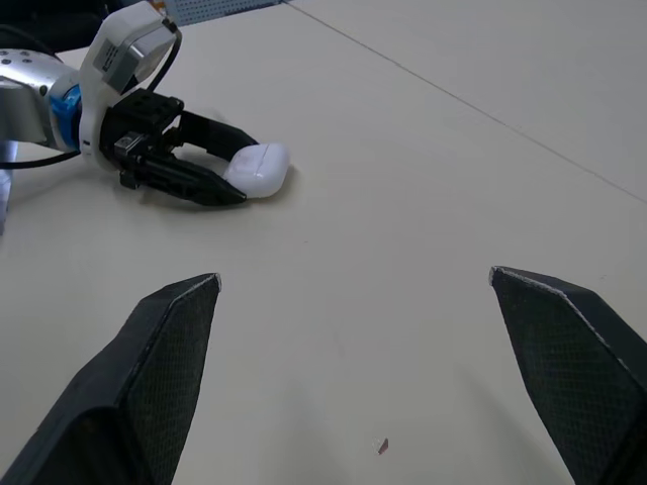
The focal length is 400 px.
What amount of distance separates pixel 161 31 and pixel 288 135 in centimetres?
12.3

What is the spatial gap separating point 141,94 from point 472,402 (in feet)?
0.962

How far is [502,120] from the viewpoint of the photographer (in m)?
0.325

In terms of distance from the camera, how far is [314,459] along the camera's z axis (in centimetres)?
15.5

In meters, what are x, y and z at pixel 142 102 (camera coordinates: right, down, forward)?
(-0.133, -0.103, 0.281)

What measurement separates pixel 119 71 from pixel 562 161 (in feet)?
1.002

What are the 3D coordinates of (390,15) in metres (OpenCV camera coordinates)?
(0.091, -0.318, 0.536)

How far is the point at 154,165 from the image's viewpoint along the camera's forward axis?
271mm

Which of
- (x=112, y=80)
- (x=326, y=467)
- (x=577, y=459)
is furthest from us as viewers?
(x=112, y=80)

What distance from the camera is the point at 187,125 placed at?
1.021 ft

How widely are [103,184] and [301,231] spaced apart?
0.582 feet

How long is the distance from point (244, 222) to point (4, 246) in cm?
17.2

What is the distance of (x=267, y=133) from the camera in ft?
1.122

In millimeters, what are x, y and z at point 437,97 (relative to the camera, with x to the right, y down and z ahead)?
(105, -138, 365)

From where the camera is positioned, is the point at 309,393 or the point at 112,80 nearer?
the point at 309,393

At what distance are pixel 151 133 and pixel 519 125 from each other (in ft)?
0.935

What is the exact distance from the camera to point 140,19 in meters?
0.238

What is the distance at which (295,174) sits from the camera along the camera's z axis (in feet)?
0.977

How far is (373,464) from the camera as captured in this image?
151mm

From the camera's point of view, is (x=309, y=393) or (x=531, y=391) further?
(x=309, y=393)

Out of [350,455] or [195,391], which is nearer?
[195,391]

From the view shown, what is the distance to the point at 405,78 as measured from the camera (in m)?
0.399

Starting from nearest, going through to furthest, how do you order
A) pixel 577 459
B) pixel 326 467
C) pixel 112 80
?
1. pixel 577 459
2. pixel 326 467
3. pixel 112 80
